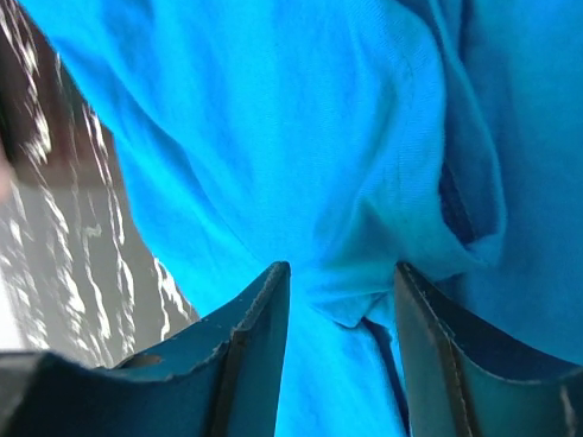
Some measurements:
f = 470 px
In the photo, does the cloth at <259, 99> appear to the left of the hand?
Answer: Yes
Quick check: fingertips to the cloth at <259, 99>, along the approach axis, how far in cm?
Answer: 5.6
